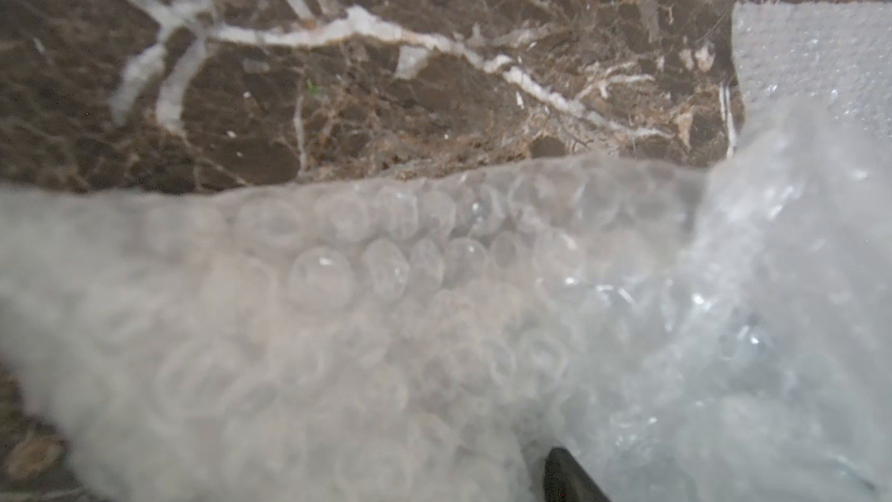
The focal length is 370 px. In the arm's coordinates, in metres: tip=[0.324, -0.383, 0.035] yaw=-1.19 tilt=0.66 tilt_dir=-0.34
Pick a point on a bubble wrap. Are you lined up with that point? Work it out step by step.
Bubble wrap: pixel (856, 53)
Where the gripper would land, going straight down: (394, 439)
Gap right in the image: about 0.304 m
Gap up in the image: about 0.171 m
Image right, in the arm's axes = (cos(yaw), sin(yaw)) = (cos(-1.19), sin(-1.19)) = (0.372, -0.928)
Image up, in the arm's axes = (-sin(yaw), cos(yaw)) = (0.928, 0.372)
Move = gap right * image right + gap up * image up = 0.304 * (0.372, -0.928) + 0.171 * (0.928, 0.372) = (0.272, -0.219) m
Target = tip + move = (0.324, -0.383) + (0.272, -0.219) = (0.596, -0.602) m
Length of the move = sqrt(0.272^2 + (-0.219)^2) = 0.349 m
Lined up (within 0.02 m)? 0.349 >= 0.02, so no
